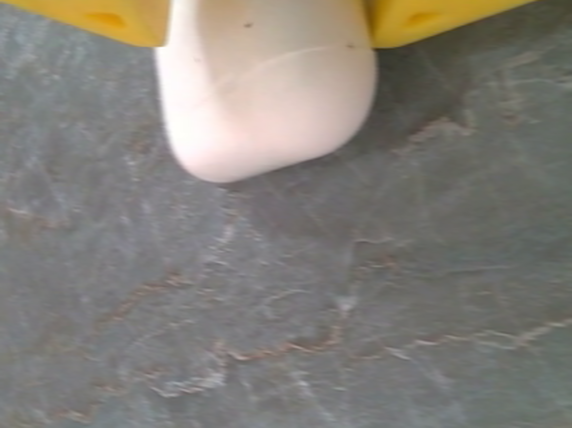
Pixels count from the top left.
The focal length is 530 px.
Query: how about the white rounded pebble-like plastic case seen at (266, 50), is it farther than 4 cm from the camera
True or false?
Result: true
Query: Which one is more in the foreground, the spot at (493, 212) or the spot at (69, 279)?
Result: the spot at (493, 212)
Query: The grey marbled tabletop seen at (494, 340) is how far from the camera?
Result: roughly 10.0 cm
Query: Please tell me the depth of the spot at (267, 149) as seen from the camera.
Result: roughly 9.4 cm
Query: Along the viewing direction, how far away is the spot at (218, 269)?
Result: roughly 14.4 cm
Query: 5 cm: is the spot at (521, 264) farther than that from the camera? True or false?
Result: true
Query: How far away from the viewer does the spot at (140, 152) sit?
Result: roughly 15.7 cm
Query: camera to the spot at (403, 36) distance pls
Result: roughly 8.1 cm
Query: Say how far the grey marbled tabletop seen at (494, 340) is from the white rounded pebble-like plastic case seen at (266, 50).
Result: roughly 6.8 cm
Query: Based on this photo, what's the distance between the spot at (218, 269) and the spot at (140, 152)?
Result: roughly 4.4 cm
